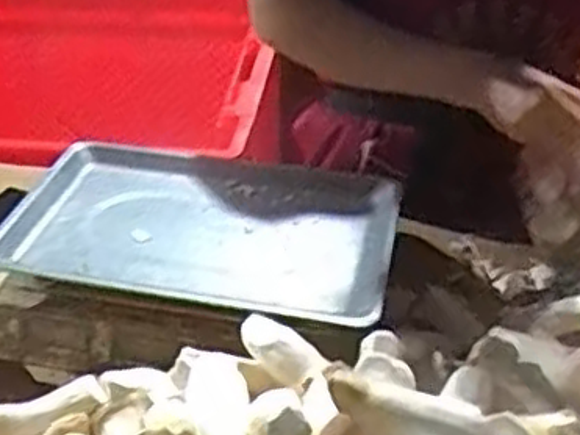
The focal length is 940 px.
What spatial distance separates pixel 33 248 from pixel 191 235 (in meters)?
0.14

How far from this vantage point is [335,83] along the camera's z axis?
109.3cm

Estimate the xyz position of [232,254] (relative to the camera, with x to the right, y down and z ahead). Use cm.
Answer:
(-5.1, 3.2, 82.5)

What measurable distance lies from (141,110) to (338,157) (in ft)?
2.44

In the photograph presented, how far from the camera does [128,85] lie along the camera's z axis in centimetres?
168.5

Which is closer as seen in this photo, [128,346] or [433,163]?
[128,346]

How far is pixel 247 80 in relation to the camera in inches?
47.30

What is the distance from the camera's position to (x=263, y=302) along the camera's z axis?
2.471ft

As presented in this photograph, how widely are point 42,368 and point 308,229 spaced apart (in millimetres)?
268

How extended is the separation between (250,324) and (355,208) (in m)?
0.22

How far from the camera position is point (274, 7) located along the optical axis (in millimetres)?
1042

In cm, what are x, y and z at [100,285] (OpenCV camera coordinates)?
(-15.5, 5.6, 76.1)

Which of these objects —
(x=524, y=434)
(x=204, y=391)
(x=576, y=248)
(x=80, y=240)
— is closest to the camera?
(x=524, y=434)

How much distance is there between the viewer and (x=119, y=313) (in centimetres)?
76.3

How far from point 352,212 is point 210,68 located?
33.14 inches

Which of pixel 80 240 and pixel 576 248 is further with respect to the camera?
pixel 576 248

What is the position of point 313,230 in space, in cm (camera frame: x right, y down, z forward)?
(2.1, 1.2, 86.2)

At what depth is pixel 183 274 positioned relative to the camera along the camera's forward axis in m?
0.80

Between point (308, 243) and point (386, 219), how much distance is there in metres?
0.08

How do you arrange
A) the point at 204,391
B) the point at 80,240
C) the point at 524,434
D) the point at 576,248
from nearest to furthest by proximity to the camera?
1. the point at 524,434
2. the point at 204,391
3. the point at 80,240
4. the point at 576,248

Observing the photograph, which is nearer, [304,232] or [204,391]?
[204,391]

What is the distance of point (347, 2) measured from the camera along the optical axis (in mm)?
1031

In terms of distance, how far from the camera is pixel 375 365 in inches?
23.38
